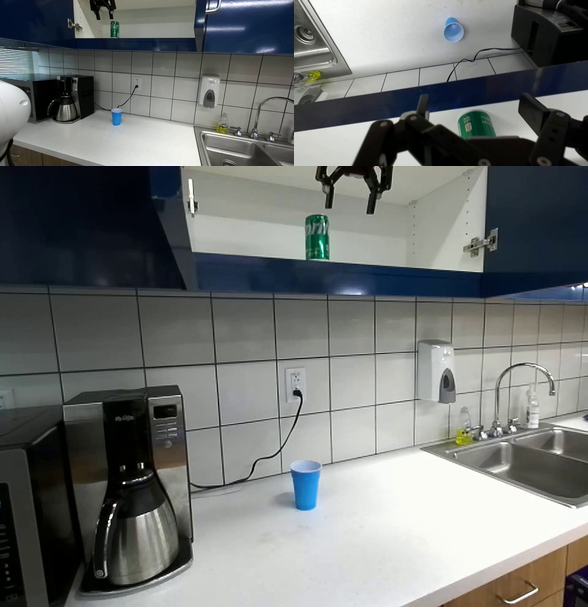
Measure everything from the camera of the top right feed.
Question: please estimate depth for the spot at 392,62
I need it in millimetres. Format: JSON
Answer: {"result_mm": 960}

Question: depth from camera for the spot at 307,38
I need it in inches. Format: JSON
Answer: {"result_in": 35}

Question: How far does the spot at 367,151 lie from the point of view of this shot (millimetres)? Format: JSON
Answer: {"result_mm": 86}

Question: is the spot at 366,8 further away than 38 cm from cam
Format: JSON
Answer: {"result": true}

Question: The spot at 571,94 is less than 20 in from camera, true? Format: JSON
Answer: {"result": true}

